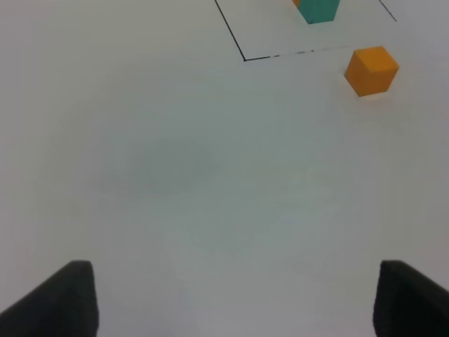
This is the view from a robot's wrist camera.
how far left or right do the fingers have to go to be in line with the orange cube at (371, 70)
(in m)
right by 0.156
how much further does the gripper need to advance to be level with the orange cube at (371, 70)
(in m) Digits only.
0.375
